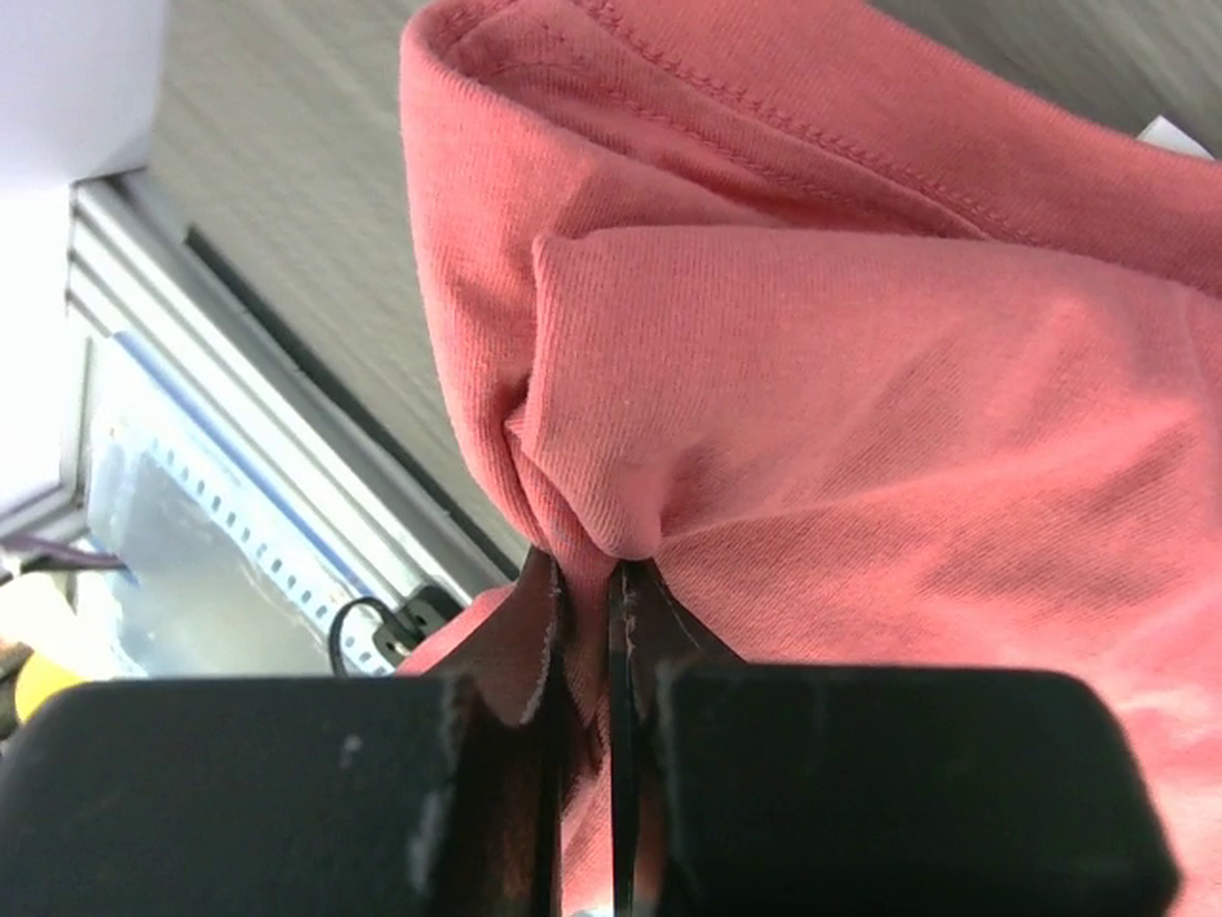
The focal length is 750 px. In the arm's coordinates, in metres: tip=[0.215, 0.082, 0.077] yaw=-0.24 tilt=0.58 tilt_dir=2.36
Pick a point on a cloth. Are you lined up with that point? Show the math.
Cloth: pixel (825, 325)
Where the gripper would land: (724, 405)
Gap right in the image ≈ 0.034 m
Gap up in the image ≈ 0.051 m
Image right, in the arm's axes = (cos(yaw), sin(yaw)) = (cos(-0.24), sin(-0.24)) = (0.971, -0.238)
Image up, in the arm's axes = (-sin(yaw), cos(yaw)) = (0.238, 0.971)
Move = gap right × image right + gap up × image up = 0.034 × (0.971, -0.238) + 0.051 × (0.238, 0.971) = (0.045, 0.041) m
Target = tip + move = (0.215, 0.082) + (0.045, 0.041) = (0.260, 0.123) m
Length of the move = √(0.045² + 0.041²) = 0.061 m
Lined up (within 0.02 m)? 0.061 ≥ 0.02, so no
